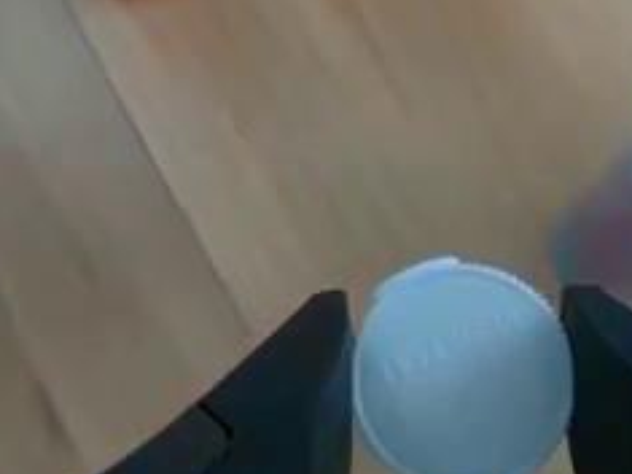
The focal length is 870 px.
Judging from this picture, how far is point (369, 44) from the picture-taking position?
0.177 m

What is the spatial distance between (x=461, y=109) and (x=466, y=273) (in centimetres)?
7.7

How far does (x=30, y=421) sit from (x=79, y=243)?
2.46 inches

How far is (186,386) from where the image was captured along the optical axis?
1.014 ft

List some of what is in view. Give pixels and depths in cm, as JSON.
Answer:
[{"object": "blue bottle", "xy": [461, 375], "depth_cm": 10.2}]

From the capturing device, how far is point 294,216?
169 millimetres

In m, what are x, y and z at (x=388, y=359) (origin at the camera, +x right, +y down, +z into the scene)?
(0.009, 0.014, 0.102)

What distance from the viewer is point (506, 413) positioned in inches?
3.95

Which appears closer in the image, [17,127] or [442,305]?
[442,305]

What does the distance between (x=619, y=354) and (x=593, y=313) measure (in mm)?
13

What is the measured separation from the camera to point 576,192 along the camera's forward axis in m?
0.170

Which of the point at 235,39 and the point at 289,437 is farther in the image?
the point at 235,39

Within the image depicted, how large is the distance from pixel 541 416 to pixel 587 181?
0.083m

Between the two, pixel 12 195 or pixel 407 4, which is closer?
pixel 407 4

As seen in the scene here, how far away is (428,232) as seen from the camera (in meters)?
0.168

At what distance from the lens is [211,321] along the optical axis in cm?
31.4

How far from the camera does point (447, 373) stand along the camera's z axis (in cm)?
10.2

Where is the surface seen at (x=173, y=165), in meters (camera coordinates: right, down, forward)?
(-0.027, -0.014, 0.172)
